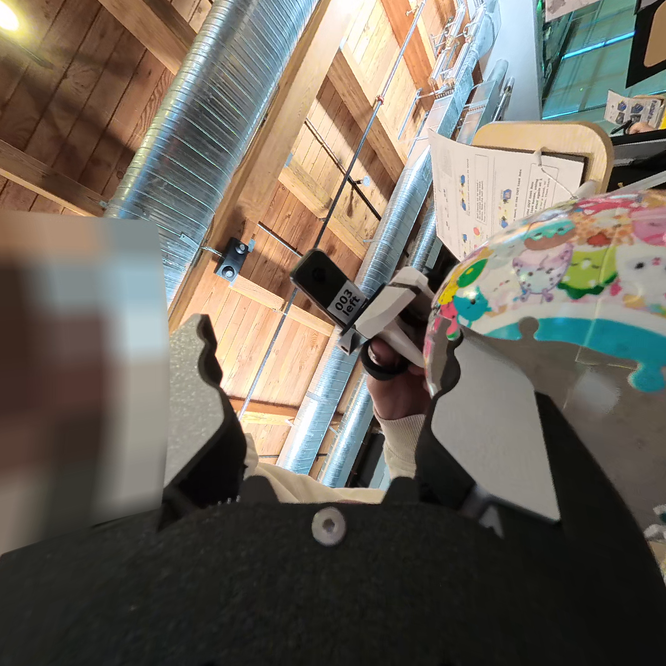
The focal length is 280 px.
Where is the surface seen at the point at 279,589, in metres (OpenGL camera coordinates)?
(-0.008, -0.039, -0.042)

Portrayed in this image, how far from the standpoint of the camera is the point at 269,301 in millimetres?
2852

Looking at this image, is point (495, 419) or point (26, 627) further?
point (495, 419)

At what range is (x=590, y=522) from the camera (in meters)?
0.05

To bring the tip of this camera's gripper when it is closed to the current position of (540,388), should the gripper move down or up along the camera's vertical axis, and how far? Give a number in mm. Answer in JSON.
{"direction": "down", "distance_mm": 27}

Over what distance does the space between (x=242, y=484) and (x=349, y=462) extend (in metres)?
4.20

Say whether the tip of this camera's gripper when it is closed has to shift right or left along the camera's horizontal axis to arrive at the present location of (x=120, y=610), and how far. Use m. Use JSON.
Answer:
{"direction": "left", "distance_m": 0.030}

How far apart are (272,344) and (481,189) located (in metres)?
2.45

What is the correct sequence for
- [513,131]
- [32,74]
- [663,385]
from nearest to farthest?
[663,385]
[513,131]
[32,74]

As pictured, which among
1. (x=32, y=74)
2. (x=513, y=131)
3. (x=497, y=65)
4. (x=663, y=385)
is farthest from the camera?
(x=497, y=65)

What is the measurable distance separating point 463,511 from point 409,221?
3.96 m

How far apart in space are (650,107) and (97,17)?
4.17 metres

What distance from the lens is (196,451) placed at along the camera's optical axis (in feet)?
0.21

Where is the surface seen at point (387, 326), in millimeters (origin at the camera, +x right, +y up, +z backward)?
(36, 4, -184)

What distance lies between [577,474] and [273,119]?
2755 millimetres

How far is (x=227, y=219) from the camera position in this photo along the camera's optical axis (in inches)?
82.39

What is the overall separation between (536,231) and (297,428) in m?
3.41

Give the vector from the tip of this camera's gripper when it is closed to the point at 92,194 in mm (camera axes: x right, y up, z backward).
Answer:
(-1444, 819, -1534)

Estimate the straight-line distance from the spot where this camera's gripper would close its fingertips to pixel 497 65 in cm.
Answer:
630.9

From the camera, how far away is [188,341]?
0.10 meters

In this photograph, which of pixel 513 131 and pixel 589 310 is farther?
pixel 513 131

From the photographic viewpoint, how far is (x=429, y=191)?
4379mm

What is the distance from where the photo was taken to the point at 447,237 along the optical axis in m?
0.76

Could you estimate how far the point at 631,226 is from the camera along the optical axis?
7.7 centimetres

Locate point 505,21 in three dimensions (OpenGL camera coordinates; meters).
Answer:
(2.392, 4.324, -3.881)

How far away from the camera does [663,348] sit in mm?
64

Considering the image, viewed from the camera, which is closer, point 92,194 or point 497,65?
point 92,194
